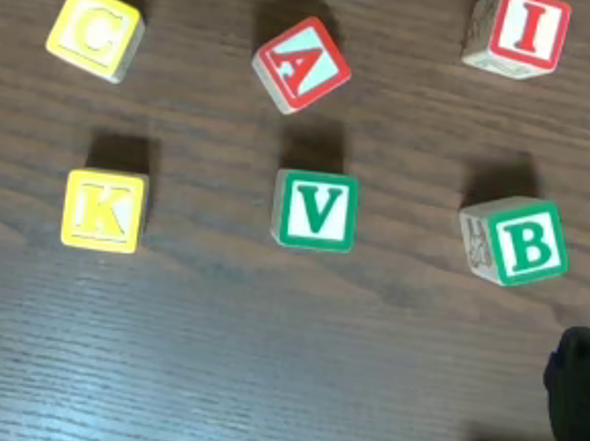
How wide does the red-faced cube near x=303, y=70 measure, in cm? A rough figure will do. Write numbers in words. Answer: three centimetres
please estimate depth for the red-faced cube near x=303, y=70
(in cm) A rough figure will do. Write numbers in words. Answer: twenty-seven centimetres
